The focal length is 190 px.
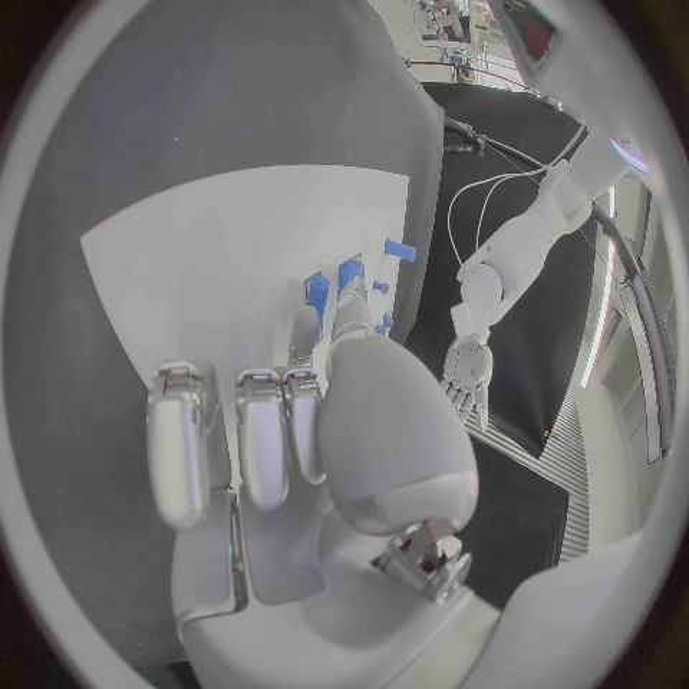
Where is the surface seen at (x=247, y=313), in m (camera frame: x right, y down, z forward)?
(-0.059, -0.016, 0.117)

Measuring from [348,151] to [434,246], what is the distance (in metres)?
0.751

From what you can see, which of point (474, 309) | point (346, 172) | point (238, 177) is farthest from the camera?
point (474, 309)

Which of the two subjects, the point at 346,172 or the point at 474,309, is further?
the point at 474,309

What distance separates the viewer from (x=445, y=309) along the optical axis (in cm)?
82.8

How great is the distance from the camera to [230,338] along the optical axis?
0.362 feet

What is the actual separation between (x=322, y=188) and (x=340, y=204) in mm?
28

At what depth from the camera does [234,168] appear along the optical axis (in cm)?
8.0

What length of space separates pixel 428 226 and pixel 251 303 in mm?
592

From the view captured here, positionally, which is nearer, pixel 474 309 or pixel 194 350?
pixel 194 350

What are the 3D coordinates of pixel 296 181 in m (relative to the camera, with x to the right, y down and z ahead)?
(-0.030, -0.092, 0.117)

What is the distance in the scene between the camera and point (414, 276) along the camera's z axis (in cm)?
52.4

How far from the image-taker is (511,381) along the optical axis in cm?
79.1

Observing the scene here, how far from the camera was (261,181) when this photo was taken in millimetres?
96

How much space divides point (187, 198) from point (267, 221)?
0.169 feet

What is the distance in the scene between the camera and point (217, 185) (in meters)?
0.077

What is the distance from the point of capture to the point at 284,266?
0.132m

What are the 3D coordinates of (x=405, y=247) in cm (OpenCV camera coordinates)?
(8.9, -10.4, 23.9)

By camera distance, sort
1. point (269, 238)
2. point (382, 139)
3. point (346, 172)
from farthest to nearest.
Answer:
1. point (382, 139)
2. point (346, 172)
3. point (269, 238)

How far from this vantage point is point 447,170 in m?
0.586

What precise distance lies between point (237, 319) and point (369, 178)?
0.185m

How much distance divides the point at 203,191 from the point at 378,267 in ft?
0.755

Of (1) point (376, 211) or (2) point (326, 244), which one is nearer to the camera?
(2) point (326, 244)
